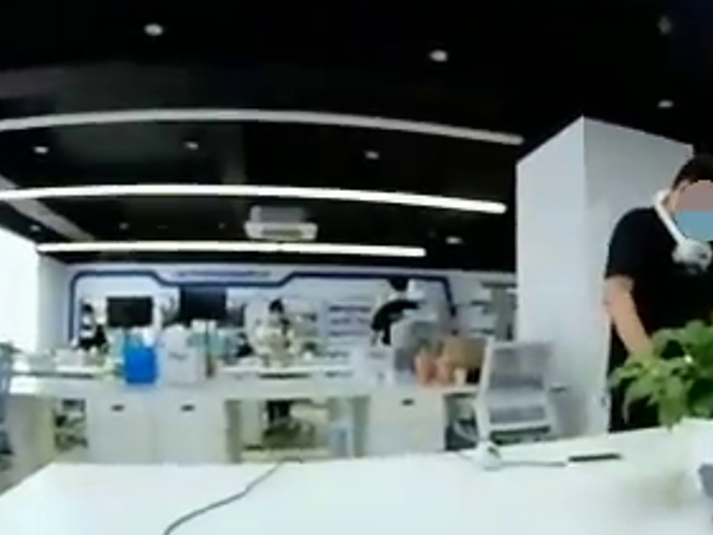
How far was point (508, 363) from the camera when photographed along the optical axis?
2.78m

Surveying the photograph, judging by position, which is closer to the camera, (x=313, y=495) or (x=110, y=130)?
(x=313, y=495)

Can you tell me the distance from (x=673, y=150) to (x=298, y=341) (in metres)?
3.73

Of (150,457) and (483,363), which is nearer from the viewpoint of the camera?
(150,457)

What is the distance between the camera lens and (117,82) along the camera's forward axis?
312.7cm

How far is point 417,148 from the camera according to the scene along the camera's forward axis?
4331mm

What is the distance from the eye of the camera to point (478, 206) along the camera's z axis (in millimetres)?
5161

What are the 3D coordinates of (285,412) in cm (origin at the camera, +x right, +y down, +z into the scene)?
(-70.5, 130.2, 486.4)

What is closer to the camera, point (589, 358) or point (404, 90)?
point (589, 358)

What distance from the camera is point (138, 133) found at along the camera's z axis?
395.8cm

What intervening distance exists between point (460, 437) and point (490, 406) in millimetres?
318

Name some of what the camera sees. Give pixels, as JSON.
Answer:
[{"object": "cable", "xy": [216, 505]}]

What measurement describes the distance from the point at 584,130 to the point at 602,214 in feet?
1.95

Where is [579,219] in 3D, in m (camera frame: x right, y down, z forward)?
(1.411, -0.324, 3.211)

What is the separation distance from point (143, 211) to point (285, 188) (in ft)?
5.56

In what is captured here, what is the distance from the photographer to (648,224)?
1.48 metres

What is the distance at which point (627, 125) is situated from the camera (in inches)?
128.24

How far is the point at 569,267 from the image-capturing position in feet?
10.68
